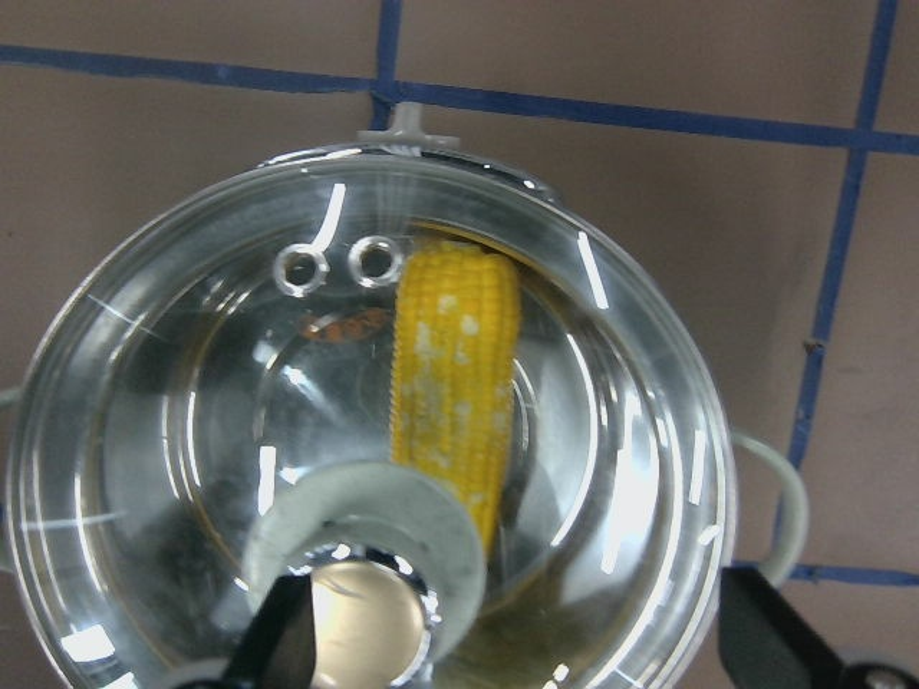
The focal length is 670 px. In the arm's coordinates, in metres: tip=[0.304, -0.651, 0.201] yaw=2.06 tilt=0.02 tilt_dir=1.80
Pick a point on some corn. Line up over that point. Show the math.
Corn: at (451, 381)
Spot straight below the gripper: (487, 457)
Error right in the image ≈ -0.013 m
Error up in the image ≈ 0.032 m
Image right, in the arm's axes = (cos(yaw), sin(yaw)) = (cos(2.06), sin(2.06)) = (-0.470, 0.883)
Image up, in the arm's axes = (-sin(yaw), cos(yaw)) = (-0.883, -0.470)
Move = error right · image right + error up · image up = -0.013 · (-0.470, 0.883) + 0.032 · (-0.883, -0.470) = (-0.022, -0.027) m
Target = tip + move = (0.304, -0.651) + (-0.022, -0.027) = (0.282, -0.678) m
Length of the move = √((-0.022)² + (-0.027)²) = 0.035 m
Lined up before the move (within 0.02 m)? 0.035 ≥ 0.02, so no
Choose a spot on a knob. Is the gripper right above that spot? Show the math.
Knob: at (372, 613)
Spot straight below the gripper: (487, 457)
Error right in the image ≈ -0.035 m
Error up in the image ≈ -0.010 m
Image right, in the arm's axes = (cos(yaw), sin(yaw)) = (cos(2.06), sin(2.06)) = (-0.470, 0.883)
Image up, in the arm's axes = (-sin(yaw), cos(yaw)) = (-0.883, -0.470)
Move = error right · image right + error up · image up = -0.035 · (-0.470, 0.883) + (-0.010) · (-0.883, -0.470) = (0.025, -0.026) m
Target = tip + move = (0.304, -0.651) + (0.025, -0.026) = (0.329, -0.677) m
Length of the move = √(0.025² + (-0.026)²) = 0.036 m
Lined up (within 0.02 m)? 0.036 ≥ 0.02, so no
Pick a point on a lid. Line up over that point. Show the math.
Lid: at (616, 431)
Spot straight below the gripper: (487, 457)
Error right in the image ≈ 0.056 m
Error up in the image ≈ 0.004 m
Image right, in the arm's axes = (cos(yaw), sin(yaw)) = (cos(2.06), sin(2.06)) = (-0.470, 0.883)
Image up, in the arm's axes = (-sin(yaw), cos(yaw)) = (-0.883, -0.470)
Move = error right · image right + error up · image up = 0.056 · (-0.470, 0.883) + 0.004 · (-0.883, -0.470) = (-0.030, 0.048) m
Target = tip + move = (0.304, -0.651) + (-0.030, 0.048) = (0.274, -0.603) m
Length of the move = √((-0.030)² + 0.048²) = 0.057 m
Lined up before the move (within 0.02 m)? 0.057 ≥ 0.02, so no
